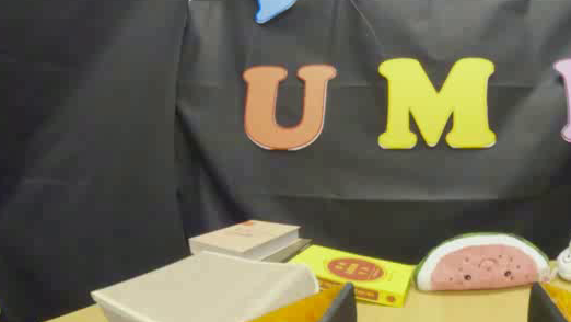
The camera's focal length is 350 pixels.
> Tell me the distance from the viewpoint to the surface at [521, 170].
A: 0.854 m
B: 0.478 m
C: 2.723 m
D: 1.525 m
A
> So how far away from us is the surface at [520, 83] in this picture?
A: 3.538 m
B: 2.202 m
C: 1.370 m
D: 0.853 m
D
> Tell me how far into the scene the surface at [236, 233] sits, measured from the camera.
A: 0.413 m
B: 1.990 m
C: 0.906 m
D: 0.188 m
C
> how far away is the surface at [352, 96] from the camera in this shot
A: 1.090 m
B: 0.571 m
A
> How far away does the surface at [294, 137] sit from the point where this was shot?
A: 1.165 m
B: 0.560 m
A
